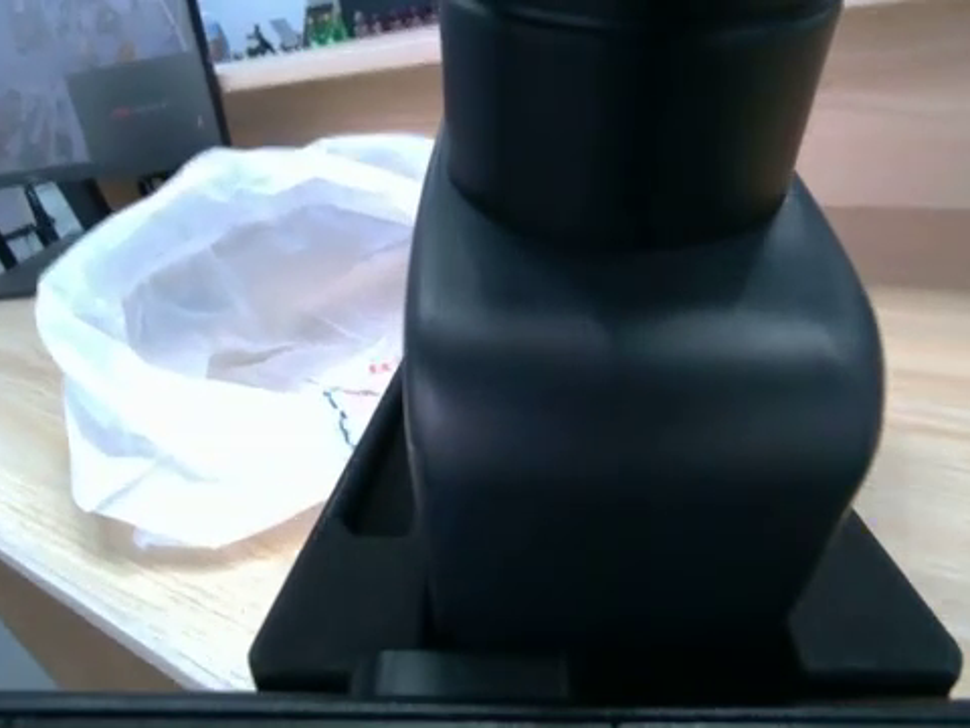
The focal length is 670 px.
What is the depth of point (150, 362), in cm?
43.1
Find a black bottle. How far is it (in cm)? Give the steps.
Position in the image: (645, 373)
Endpoints: (407, 325), (874, 325)
Size in the image = 874 - 407 = 467 px
Real size: about 3.9 cm
Depth = focal length * real size / size in the image = 670 * 3.9 / 467 = 5.6 cm
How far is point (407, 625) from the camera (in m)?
0.07
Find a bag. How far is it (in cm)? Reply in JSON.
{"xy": [223, 300], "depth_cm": 48.7}
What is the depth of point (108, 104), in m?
0.69
